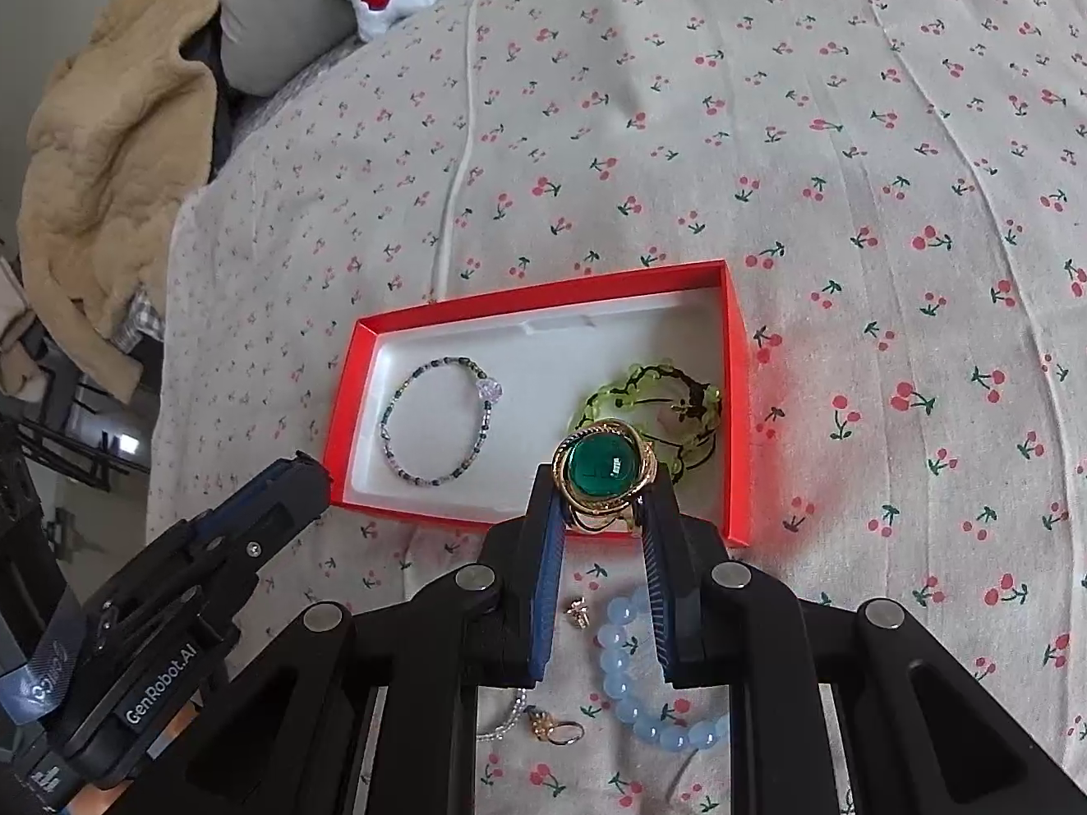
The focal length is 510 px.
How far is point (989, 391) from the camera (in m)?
0.155
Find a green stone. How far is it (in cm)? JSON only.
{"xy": [604, 462], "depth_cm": 11.0}
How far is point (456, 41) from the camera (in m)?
0.354
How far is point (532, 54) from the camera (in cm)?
32.5
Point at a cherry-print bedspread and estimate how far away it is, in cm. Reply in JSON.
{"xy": [974, 158], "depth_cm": 18.9}
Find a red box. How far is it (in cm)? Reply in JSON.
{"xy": [586, 298], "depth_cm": 19.6}
